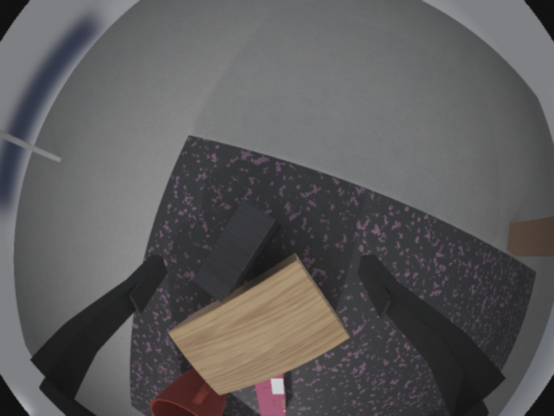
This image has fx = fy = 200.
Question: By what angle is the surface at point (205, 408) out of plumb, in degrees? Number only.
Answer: 2

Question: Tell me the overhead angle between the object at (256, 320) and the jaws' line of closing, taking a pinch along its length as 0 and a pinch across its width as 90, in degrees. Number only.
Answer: 33

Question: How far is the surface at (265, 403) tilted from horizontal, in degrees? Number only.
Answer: 0

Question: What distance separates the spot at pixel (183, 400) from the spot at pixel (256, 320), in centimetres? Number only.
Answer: 16

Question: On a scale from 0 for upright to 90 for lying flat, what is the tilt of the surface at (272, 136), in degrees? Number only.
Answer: 90

